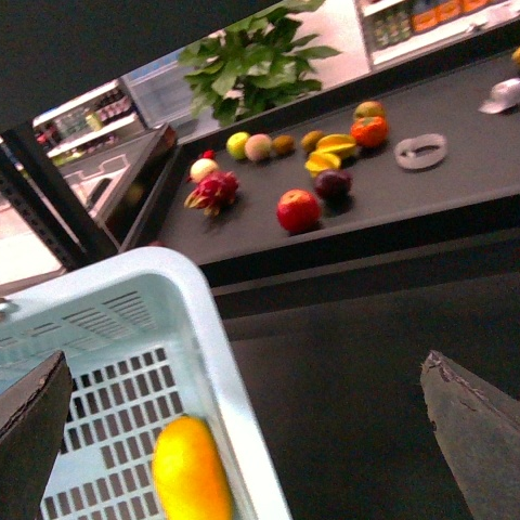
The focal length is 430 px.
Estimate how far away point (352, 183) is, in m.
1.003
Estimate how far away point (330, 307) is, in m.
0.760
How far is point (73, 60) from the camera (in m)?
0.197
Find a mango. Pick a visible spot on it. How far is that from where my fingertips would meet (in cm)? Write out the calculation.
Where the fingertips would meet: pixel (234, 362), depth ≈ 10.0 cm
Mango: pixel (191, 471), depth ≈ 36.5 cm
Forward = object depth − fingertip depth = 36.5 − 10.0 = 26.5 cm
Right of the fingertips ≈ -1.6 cm
Down from the fingertips ≈ 15.3 cm
Straight-line distance = √(forward² + right² + down²) = √(26.5² + (-1.6)² + 15.3²) = 30.6 cm
